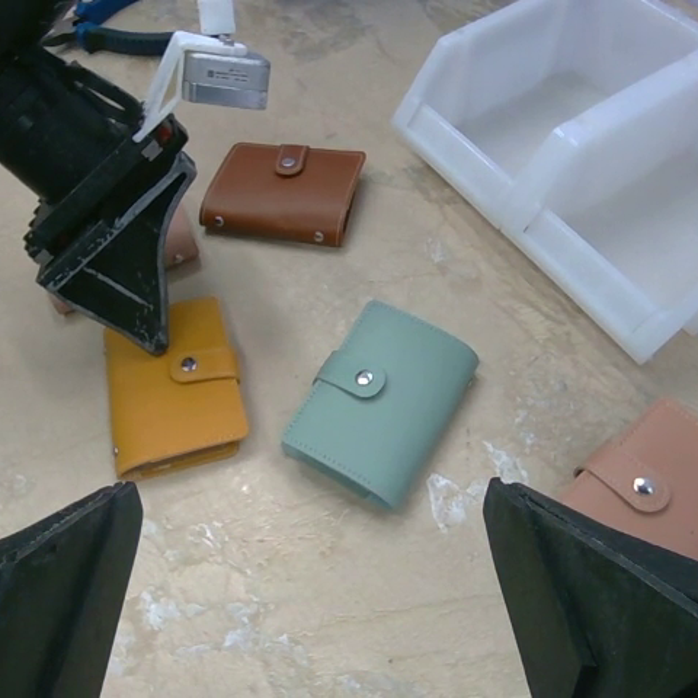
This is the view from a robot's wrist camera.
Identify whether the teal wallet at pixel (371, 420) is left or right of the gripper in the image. Right
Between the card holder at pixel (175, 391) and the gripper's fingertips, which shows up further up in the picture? The card holder at pixel (175, 391)
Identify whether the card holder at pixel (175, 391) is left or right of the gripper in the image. Left
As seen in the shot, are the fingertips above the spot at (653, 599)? Yes
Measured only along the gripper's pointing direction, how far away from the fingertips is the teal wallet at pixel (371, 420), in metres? 0.148 metres
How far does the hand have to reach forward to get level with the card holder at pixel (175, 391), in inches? 7.2 inches
